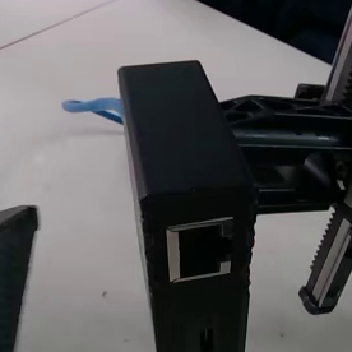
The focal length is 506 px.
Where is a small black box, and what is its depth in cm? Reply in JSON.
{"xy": [186, 169], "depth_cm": 10.3}
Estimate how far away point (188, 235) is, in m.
0.102
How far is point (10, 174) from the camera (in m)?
0.292
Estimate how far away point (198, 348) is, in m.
0.121
